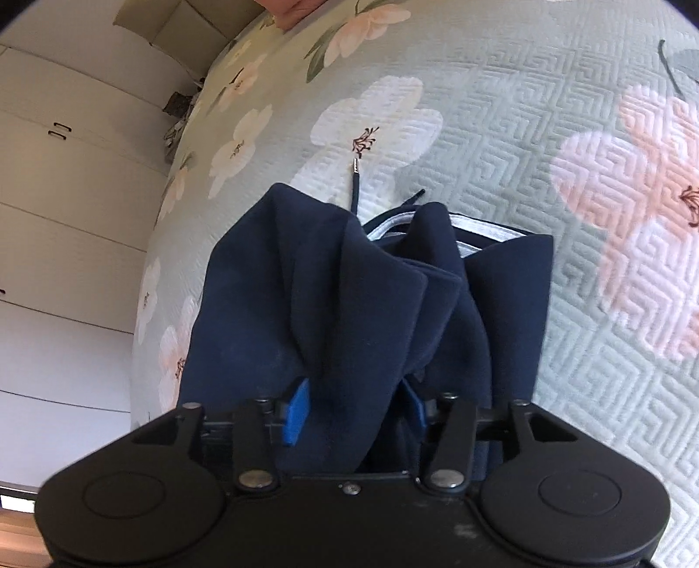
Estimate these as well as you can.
1. Camera-to-surface at column 127, row 148 range?
132.1 cm
2. Camera-to-surface at column 132, row 338 range?
125.2 cm
3. Camera-to-surface at column 422, row 36 range?
30.6 cm
4. Camera-to-surface at column 585, row 202 range?
17.0 cm
5. Camera-to-surface at column 158, row 322 range?
57.6 cm
6. Camera-to-surface at column 554, row 285 range?
17.6 cm
